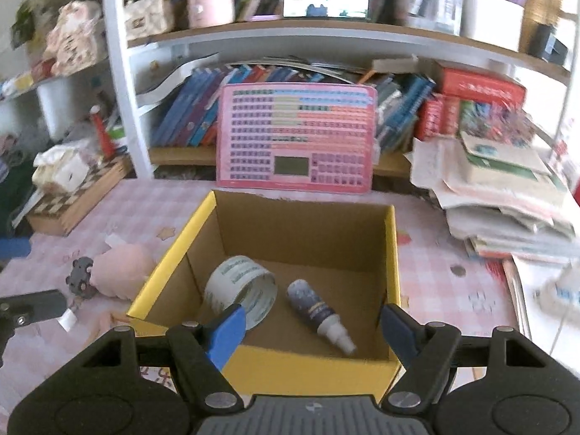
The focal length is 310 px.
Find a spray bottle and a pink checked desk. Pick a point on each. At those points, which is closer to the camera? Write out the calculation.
Spray bottle: at (318, 314), depth ≈ 35.4 cm
Pink checked desk: at (439, 262), depth ≈ 46.6 cm
Depths: 35.4 < 46.6
Closer: spray bottle
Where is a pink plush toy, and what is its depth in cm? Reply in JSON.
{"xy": [120, 269], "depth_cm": 36.1}
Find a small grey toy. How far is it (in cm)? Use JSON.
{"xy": [80, 278], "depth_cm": 37.2}
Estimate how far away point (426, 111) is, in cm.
59.0
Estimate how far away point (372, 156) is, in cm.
59.1
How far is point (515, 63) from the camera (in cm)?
51.9
